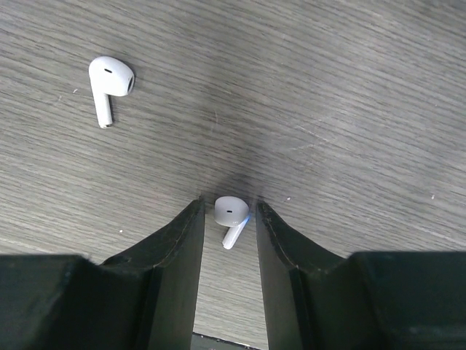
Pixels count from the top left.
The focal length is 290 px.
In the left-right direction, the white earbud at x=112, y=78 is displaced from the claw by 5 cm left.
